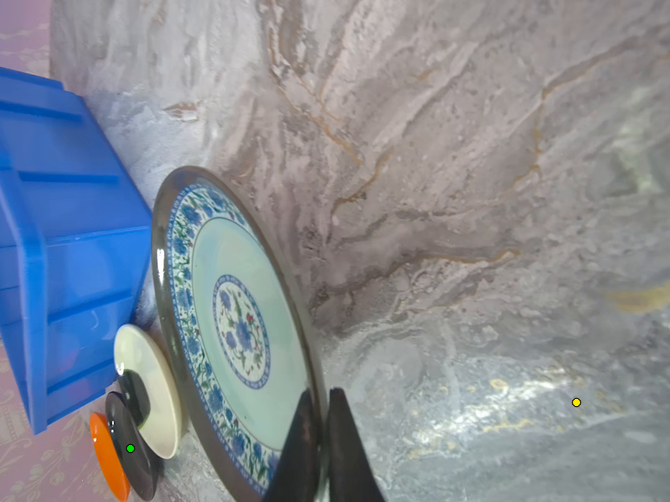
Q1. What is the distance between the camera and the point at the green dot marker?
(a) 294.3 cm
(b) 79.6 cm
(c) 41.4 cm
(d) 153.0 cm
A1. (c)

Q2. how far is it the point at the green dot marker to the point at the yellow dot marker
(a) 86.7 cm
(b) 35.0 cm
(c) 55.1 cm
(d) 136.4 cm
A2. (c)

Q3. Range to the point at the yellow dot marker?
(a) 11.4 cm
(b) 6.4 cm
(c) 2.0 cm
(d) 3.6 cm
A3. (a)

